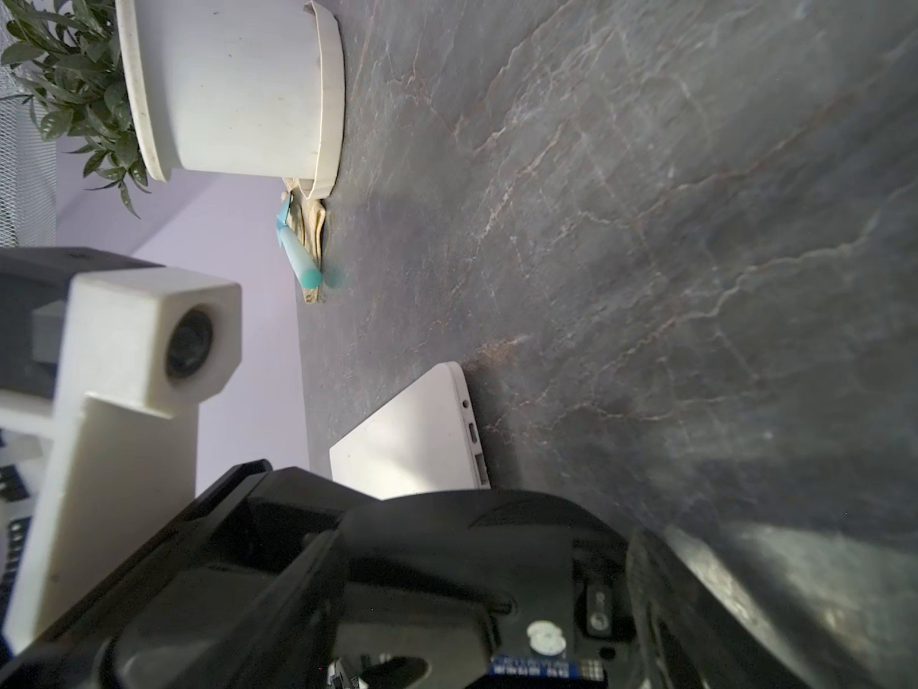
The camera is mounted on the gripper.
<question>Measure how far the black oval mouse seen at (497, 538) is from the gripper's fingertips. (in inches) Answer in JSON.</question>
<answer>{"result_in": 0.2}</answer>
